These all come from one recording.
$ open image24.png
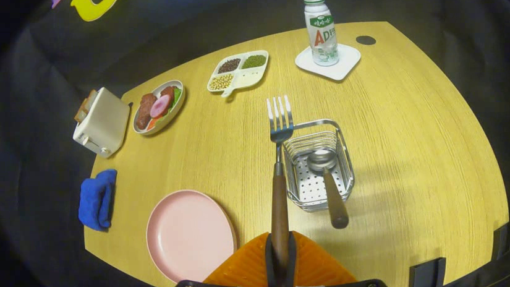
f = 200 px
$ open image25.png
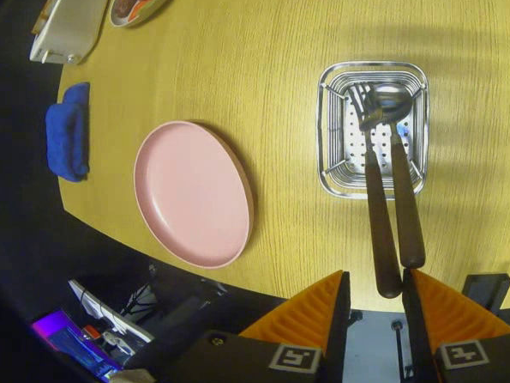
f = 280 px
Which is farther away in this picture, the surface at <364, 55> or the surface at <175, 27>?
the surface at <175, 27>
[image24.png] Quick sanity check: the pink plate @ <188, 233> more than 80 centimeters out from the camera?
no
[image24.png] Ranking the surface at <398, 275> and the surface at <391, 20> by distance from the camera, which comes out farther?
the surface at <391, 20>
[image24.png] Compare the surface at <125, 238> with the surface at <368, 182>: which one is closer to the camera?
the surface at <368, 182>
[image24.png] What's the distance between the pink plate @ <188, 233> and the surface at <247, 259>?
approximately 27.6 centimeters
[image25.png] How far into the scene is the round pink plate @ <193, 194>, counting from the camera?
approximately 39.1 centimeters
